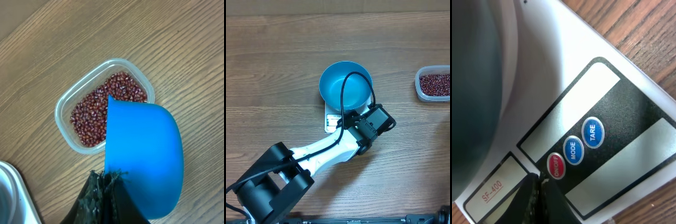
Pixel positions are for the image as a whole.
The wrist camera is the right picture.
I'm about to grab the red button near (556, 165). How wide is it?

1 cm

